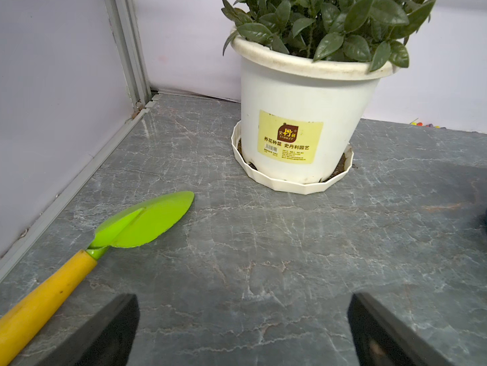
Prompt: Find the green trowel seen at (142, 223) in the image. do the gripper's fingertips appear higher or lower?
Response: lower

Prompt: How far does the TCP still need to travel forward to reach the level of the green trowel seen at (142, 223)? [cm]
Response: 10.8 cm

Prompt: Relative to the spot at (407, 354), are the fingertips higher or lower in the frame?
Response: higher

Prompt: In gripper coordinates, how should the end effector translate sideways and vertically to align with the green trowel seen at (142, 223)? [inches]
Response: 3.5 in left; 1.7 in down

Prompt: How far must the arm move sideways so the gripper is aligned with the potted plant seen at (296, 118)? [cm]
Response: 5.4 cm right

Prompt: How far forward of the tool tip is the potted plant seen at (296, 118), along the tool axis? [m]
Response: 0.148 m

